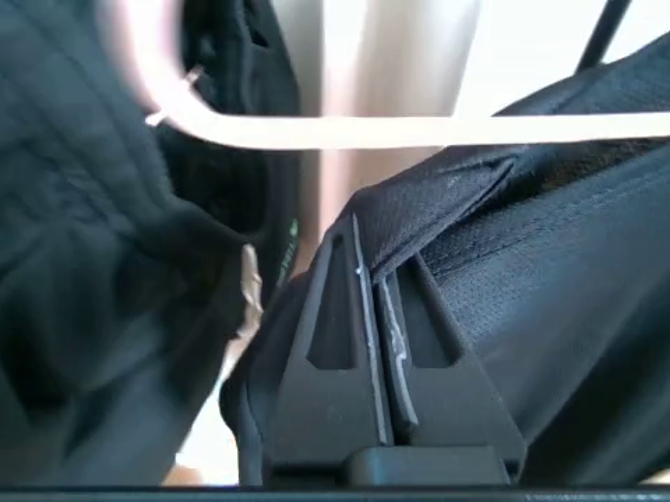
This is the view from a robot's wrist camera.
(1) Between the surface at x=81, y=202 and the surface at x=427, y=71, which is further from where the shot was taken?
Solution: the surface at x=427, y=71
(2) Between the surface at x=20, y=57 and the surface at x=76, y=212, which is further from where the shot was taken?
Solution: the surface at x=76, y=212
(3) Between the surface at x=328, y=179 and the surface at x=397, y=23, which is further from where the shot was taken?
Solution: the surface at x=328, y=179
